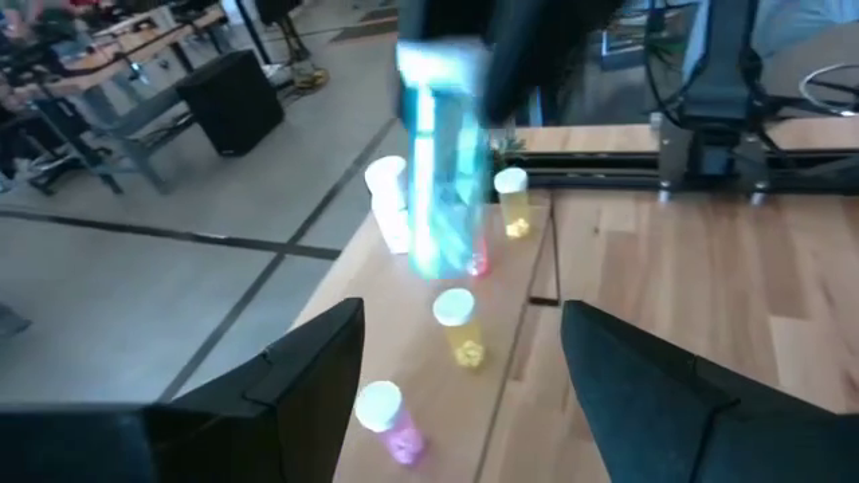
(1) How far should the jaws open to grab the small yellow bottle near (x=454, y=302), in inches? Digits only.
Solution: 0.9
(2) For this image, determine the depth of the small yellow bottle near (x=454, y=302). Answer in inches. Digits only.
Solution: 11.1
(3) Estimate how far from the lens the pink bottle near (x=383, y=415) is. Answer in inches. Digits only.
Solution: 9.3
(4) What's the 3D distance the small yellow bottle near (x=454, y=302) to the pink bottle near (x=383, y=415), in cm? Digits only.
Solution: 8.3
